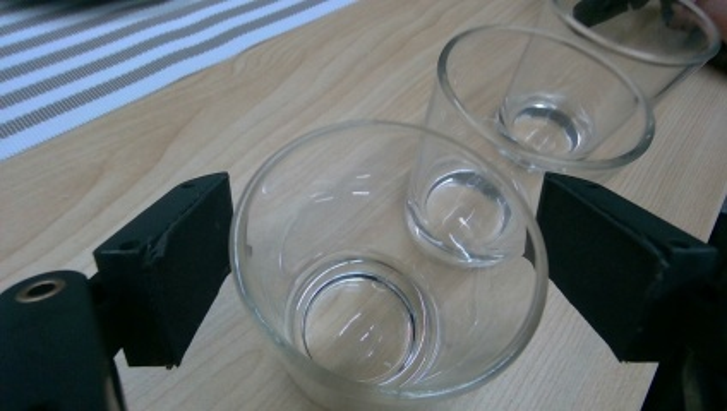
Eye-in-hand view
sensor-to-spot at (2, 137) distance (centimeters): 19.3
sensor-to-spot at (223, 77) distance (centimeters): 23.7
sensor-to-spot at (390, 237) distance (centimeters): 16.9
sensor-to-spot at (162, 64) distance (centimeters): 23.8
